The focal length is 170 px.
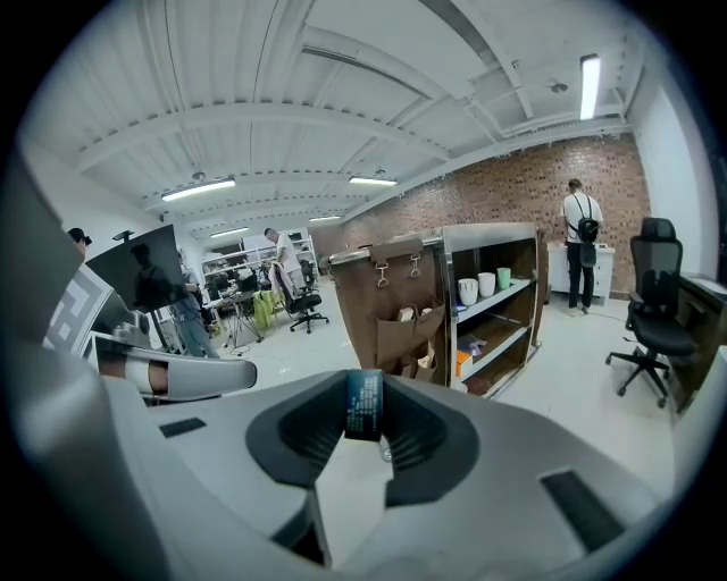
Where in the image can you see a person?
[583,245]

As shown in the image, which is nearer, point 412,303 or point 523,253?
point 412,303

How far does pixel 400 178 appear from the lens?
149.26 inches

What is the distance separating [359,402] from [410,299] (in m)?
0.418

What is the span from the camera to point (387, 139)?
209.4cm

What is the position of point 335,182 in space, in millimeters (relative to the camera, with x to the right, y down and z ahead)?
(-682, -2473, 3557)

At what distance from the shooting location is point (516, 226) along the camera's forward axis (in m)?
0.578

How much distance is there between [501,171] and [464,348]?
10.376ft

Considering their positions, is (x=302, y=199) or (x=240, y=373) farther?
(x=302, y=199)

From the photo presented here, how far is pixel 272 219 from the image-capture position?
14.226 ft

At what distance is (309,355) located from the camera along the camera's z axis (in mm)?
1988

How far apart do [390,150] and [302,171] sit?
182.1cm

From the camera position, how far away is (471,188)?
2.598m

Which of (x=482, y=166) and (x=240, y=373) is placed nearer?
(x=240, y=373)

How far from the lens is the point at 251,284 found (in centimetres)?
347.6

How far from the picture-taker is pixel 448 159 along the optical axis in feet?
8.856

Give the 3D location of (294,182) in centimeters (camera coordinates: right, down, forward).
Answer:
(-150.7, -228.9, 316.9)

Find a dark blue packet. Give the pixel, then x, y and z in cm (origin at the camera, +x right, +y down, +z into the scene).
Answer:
(365, 405), at (0.0, 6.9, 8.9)

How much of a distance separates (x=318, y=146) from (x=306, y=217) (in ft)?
7.848
